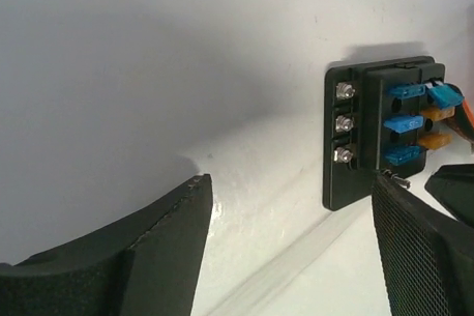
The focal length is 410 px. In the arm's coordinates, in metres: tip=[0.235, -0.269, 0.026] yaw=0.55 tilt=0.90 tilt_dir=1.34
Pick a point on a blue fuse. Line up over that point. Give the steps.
Blue fuse: at (402, 123)
Spot straight below the gripper: (242, 165)
Gap right in the image ≈ 0.068 m
Gap up in the image ≈ 0.011 m
Image right, in the arm's axes = (cos(yaw), sin(yaw)) = (cos(0.55), sin(0.55)) = (0.853, 0.523)
Image up, in the arm's axes = (-sin(yaw), cos(yaw)) = (-0.523, 0.853)
Move = gap right * image right + gap up * image up = 0.068 * (0.853, 0.523) + 0.011 * (-0.523, 0.853) = (0.052, 0.045) m
Goal = tip + move = (0.235, -0.269) + (0.052, 0.045) = (0.287, -0.224) m
Length of the move = sqrt(0.052^2 + 0.045^2) = 0.069 m
Lined up to begin with (within 0.02 m)? 0.069 >= 0.02, so no
